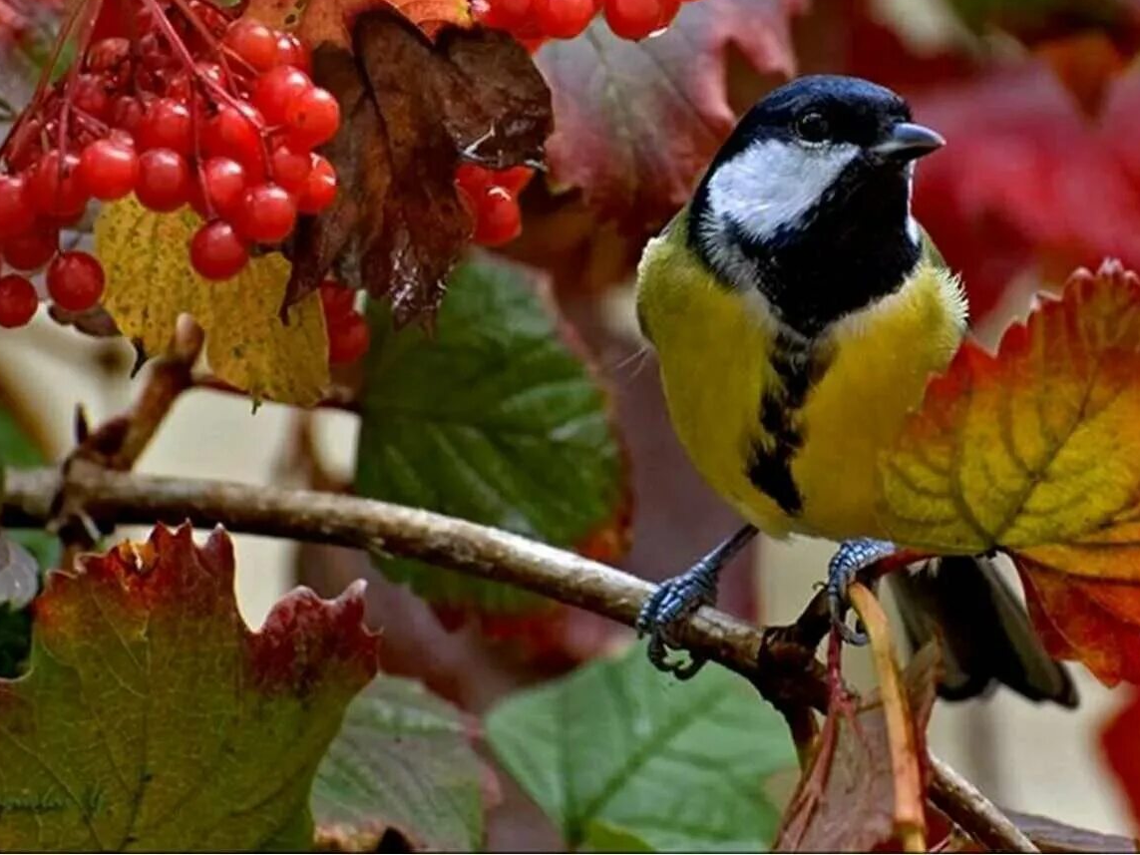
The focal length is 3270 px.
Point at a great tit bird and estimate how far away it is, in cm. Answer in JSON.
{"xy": [812, 350], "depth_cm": 51.7}
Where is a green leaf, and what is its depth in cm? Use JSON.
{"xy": [488, 426], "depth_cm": 49.9}
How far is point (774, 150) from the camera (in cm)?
53.7
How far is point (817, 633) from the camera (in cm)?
41.5
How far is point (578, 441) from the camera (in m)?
0.498
